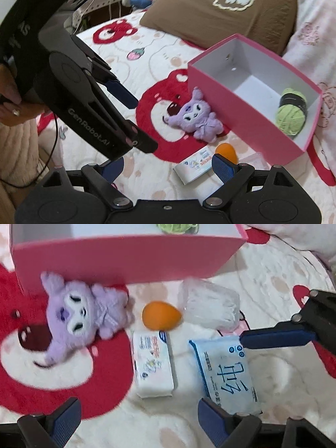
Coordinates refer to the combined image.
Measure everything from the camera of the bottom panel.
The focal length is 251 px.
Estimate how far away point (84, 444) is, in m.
0.26
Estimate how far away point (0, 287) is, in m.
0.30
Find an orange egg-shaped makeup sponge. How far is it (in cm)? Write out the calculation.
Pixel: (161, 315)
Edges: (162, 301), (162, 331)
Size in the image = 331 - 301 = 30 px
Physical size ≈ 3.9 cm
Depth = focal length · physical size / size in the image = 251 · 3.9 / 30 = 32.6 cm
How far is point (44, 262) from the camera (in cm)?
23.6
